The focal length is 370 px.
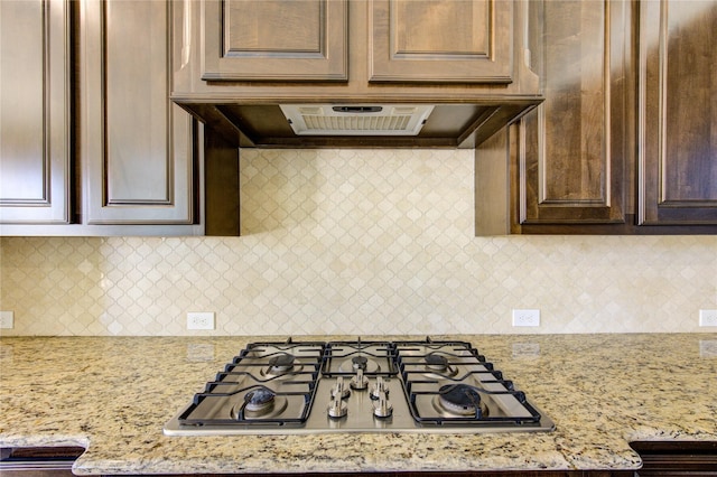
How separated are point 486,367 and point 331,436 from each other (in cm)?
60

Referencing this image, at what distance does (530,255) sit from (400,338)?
68cm

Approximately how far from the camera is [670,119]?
4.10 feet

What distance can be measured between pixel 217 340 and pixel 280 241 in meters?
0.50

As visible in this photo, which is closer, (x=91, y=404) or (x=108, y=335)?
(x=91, y=404)

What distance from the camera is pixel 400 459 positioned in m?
0.78

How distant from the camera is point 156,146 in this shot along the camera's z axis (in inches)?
48.7

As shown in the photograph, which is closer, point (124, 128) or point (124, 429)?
point (124, 429)

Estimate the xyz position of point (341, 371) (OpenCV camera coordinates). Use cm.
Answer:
(-6, 43, 122)

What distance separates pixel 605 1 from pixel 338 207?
118 centimetres

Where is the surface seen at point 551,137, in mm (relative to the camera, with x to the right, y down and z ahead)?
(630, -331, 1213)

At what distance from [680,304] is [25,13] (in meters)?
2.76

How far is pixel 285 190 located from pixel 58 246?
1001 mm

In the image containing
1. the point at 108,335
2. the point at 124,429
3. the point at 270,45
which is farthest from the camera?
the point at 108,335

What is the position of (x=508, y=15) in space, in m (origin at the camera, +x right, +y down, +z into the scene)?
(0.42, -0.63, 1.05)

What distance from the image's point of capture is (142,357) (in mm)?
1372

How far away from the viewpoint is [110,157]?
124cm

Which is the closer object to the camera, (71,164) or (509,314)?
(71,164)

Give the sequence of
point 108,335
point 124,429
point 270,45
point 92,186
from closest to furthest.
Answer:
point 124,429 < point 270,45 < point 92,186 < point 108,335

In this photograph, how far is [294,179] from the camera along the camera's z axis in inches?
64.1

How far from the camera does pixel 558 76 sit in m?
1.21

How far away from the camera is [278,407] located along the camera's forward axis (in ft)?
3.20

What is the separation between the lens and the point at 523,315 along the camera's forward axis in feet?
5.36
